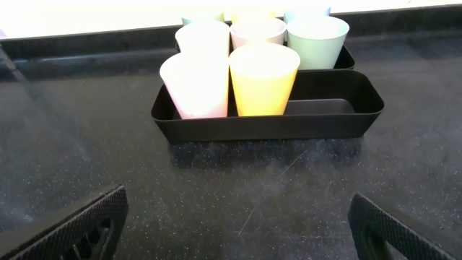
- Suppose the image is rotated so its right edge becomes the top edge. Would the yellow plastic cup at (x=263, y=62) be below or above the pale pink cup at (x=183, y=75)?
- above
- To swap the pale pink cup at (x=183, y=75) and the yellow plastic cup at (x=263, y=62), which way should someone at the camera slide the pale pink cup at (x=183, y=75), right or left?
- right
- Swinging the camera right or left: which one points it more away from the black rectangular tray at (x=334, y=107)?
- left
